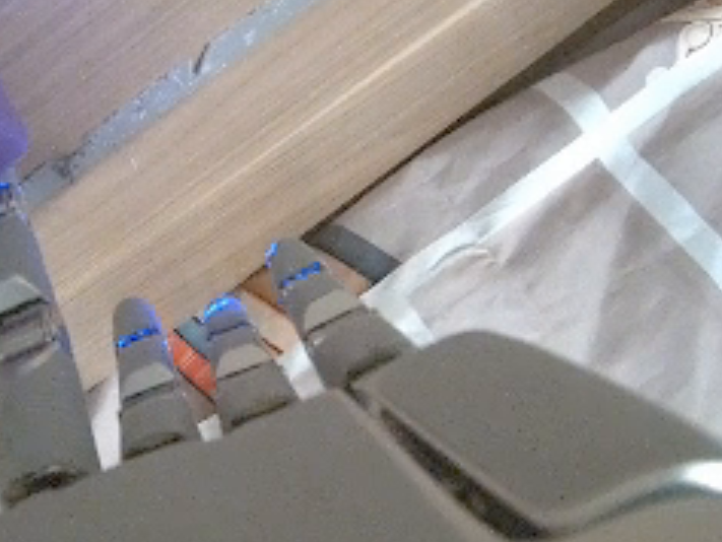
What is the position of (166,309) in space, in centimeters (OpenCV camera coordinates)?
(-12.1, 2.2, 41.5)

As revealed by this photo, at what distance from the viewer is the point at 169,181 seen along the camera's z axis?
11.22 inches

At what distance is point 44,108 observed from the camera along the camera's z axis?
191mm

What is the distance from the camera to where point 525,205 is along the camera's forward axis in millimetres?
480

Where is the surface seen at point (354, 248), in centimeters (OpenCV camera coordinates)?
(-0.9, -1.4, 47.4)

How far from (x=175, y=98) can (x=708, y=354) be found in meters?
0.35

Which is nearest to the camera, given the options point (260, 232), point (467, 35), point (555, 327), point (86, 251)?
point (86, 251)

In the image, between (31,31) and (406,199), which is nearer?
(31,31)

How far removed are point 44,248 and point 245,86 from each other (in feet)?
0.33

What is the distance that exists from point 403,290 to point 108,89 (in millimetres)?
284

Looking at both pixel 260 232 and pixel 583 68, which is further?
pixel 583 68

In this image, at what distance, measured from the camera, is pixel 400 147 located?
18.18 inches

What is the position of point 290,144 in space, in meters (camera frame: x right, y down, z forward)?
(-0.036, -0.057, 0.341)

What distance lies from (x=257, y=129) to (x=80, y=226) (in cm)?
8.9

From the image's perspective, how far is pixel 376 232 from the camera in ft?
1.56

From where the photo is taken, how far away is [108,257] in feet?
0.99

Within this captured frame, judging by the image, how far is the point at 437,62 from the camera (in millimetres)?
385

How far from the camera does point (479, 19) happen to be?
1.244 feet

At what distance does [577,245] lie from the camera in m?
0.48

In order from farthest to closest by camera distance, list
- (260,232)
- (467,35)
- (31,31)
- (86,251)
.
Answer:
(260,232) > (467,35) > (86,251) > (31,31)

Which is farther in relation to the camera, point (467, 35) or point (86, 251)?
point (467, 35)

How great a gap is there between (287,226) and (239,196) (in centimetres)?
9.2
